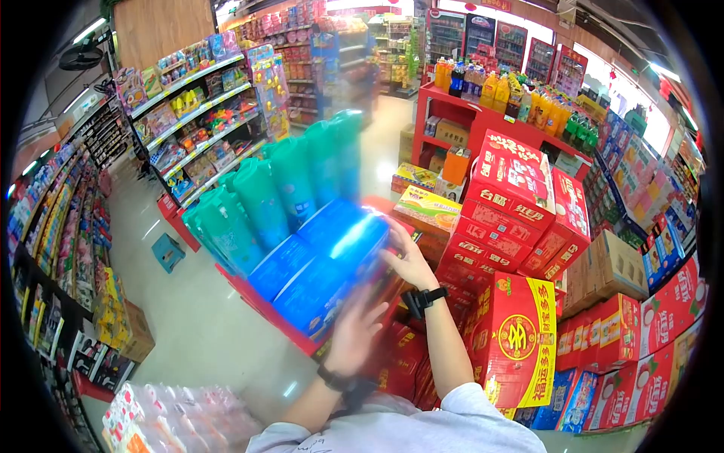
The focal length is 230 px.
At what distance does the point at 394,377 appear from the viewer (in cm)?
100.4

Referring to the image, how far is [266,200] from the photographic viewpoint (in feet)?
1.219

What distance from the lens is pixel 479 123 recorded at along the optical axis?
1.536 m

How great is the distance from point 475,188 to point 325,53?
2.649 m

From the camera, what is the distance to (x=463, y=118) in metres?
1.897

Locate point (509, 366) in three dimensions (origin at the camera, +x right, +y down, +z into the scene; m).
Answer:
(0.315, 0.298, 0.355)

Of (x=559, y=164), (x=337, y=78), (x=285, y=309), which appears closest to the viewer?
(x=285, y=309)

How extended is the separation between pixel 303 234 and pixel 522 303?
0.540 metres

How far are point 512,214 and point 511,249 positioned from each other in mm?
110

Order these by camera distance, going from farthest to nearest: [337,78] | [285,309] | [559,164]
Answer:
[337,78] → [559,164] → [285,309]

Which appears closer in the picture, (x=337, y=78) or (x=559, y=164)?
(x=559, y=164)

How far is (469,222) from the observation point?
20.09 inches

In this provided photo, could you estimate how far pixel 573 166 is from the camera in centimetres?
141.6

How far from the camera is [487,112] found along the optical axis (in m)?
1.447

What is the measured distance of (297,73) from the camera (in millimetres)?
2563

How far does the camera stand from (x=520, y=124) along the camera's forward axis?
1.415 metres

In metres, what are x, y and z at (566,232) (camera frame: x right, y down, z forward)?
(0.464, 0.013, 0.372)

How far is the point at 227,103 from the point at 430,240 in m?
1.905

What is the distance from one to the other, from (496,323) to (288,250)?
47.2 cm

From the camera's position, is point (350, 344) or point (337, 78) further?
point (337, 78)

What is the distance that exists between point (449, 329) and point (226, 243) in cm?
42.8

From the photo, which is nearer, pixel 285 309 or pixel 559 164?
pixel 285 309

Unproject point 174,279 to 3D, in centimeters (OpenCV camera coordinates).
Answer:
(-189.3, 53.1, 172.6)
